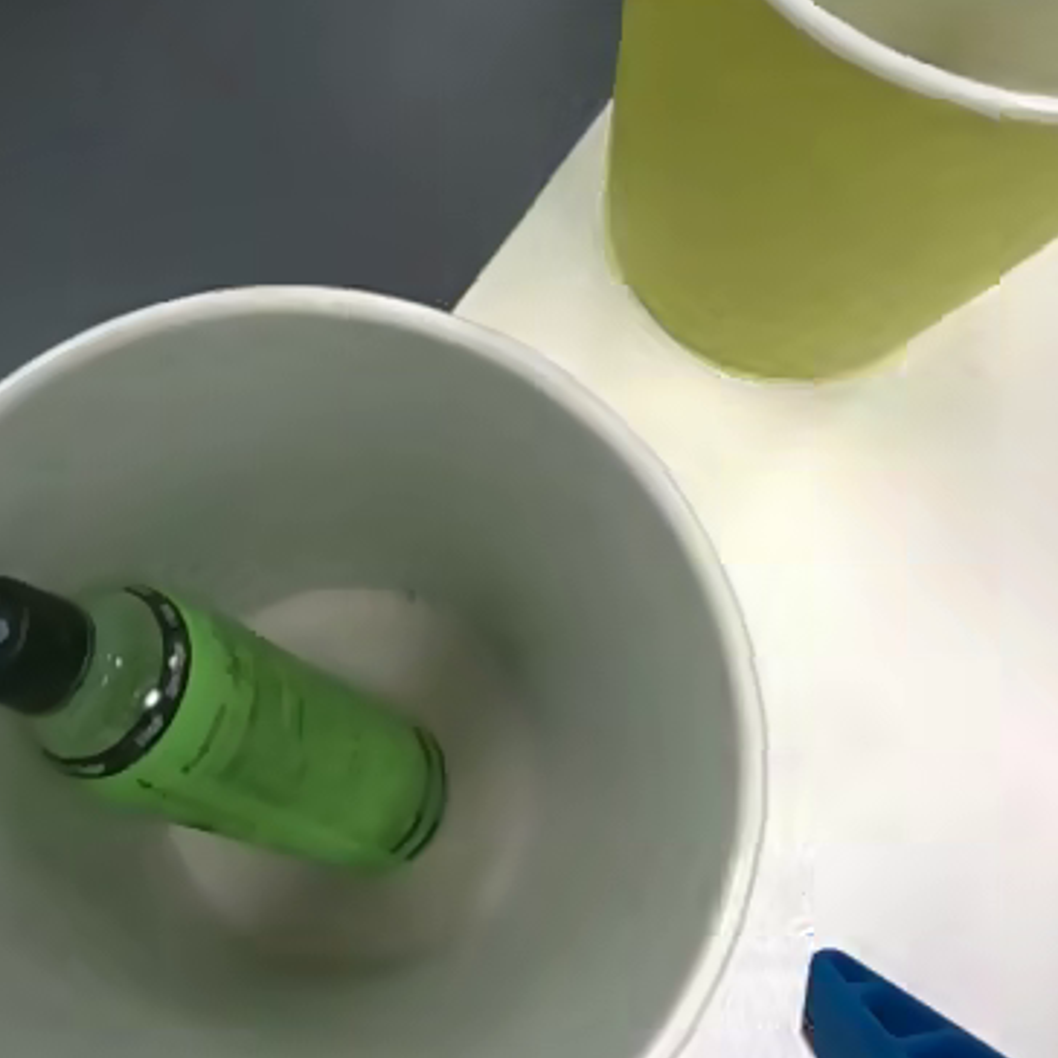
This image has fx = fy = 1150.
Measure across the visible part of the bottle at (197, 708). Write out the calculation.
Actual size ~ 5.4 cm
Edges: (158, 811), (230, 624)
Size in pixels = sqrt((230 - 158)**2 + (811 - 624)**2) = 200 px
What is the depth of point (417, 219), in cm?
51.1
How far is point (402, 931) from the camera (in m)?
0.45
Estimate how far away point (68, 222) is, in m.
0.53
